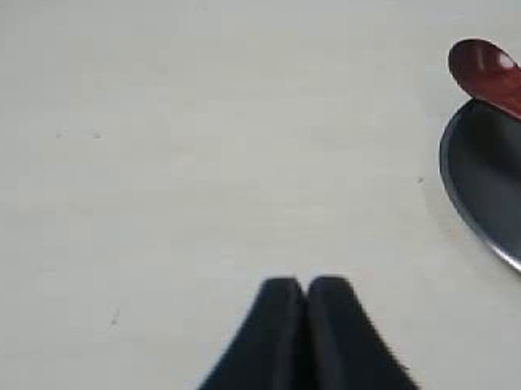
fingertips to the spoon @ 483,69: 13.7 inches
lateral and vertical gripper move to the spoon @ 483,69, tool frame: right by 4.1 inches and down by 2.1 inches
